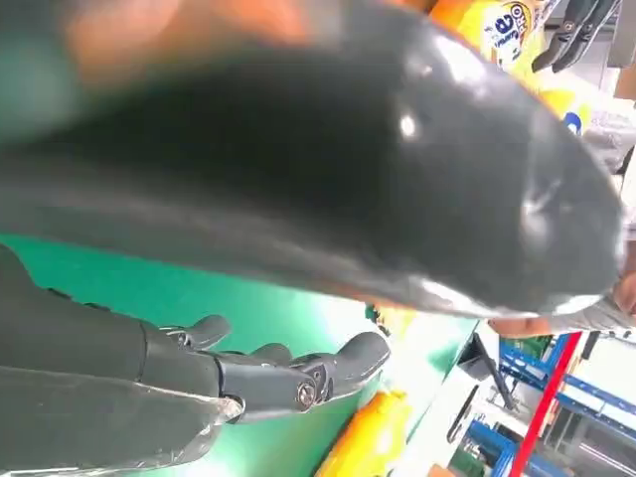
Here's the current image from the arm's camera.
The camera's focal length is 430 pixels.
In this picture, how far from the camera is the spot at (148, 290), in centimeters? 24.8 cm
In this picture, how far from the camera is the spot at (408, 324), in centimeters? 57.2 cm
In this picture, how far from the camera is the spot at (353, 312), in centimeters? 45.9 cm
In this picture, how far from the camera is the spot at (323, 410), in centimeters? 48.7 cm
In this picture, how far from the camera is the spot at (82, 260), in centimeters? 21.1 cm
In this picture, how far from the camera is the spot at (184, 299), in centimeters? 27.2 cm
